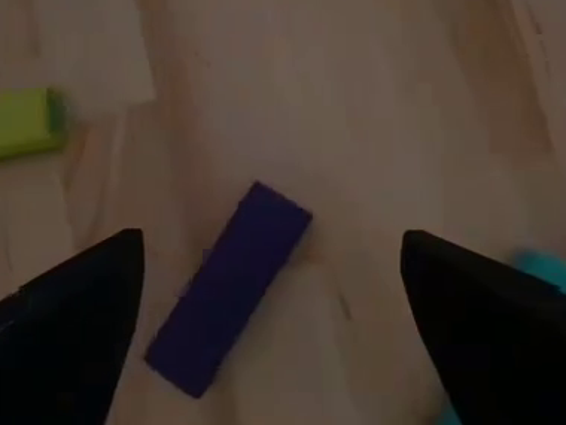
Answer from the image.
**Question:** Looking at the picture, what's the actual width of the dark purple block?
1. 93 mm
2. 24 mm
3. 60 mm
4. 38 mm
**Answer:** 2

**Question:** Check the length of the dark purple block.
1. 40 mm
2. 75 mm
**Answer:** 2

**Question:** what depth is the dark purple block at
1. 169 mm
2. 339 mm
**Answer:** 1

